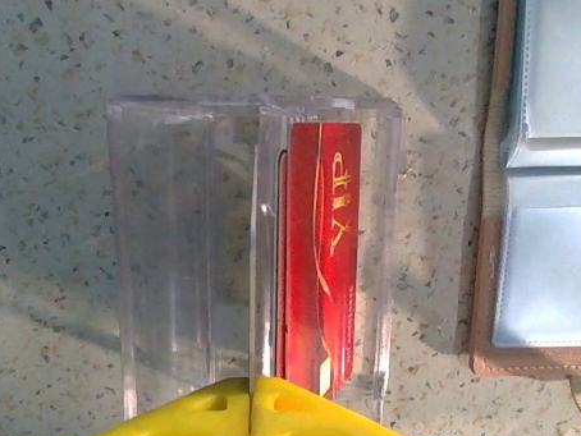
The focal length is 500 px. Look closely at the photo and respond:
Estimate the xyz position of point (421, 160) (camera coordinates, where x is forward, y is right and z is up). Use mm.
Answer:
(174, 44, 19)

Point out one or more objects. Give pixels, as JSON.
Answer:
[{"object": "clear box", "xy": [173, 251]}]

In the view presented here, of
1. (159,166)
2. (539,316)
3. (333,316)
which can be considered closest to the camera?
(333,316)

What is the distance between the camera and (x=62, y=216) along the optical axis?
0.160m

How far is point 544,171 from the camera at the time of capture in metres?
0.170

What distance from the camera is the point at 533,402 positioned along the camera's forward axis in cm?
19.8

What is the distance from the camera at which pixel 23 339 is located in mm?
165

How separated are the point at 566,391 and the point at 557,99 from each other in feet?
0.366

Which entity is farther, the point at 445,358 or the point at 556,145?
the point at 445,358

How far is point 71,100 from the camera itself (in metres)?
0.154

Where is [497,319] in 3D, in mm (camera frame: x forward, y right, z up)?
(180, 71, -35)

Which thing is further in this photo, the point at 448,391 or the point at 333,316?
the point at 448,391

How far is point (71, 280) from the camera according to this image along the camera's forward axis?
164 mm

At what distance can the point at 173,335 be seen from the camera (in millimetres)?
169

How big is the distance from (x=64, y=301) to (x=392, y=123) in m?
0.127

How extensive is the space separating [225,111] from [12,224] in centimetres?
8.1

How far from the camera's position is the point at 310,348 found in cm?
12.8

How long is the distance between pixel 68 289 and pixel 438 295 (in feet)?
0.428
